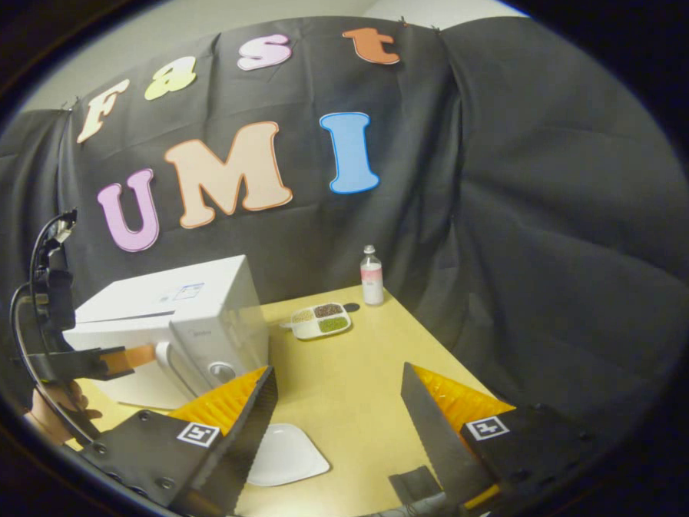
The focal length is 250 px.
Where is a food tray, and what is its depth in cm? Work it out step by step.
Location: (320, 319)
Opposite edges: (290, 327), (349, 315)
Size in the image = √((349 − 290)² + (327 − 315)²) = 60 px
Physical size ≈ 16.2 cm
Depth = focal length × physical size / size in the image = 250 × 16.2 / 60 = 67.5 cm
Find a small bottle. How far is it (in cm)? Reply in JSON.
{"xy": [371, 275], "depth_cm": 66.3}
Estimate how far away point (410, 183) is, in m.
0.721
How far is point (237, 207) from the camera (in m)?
0.663
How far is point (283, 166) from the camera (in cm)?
64.4
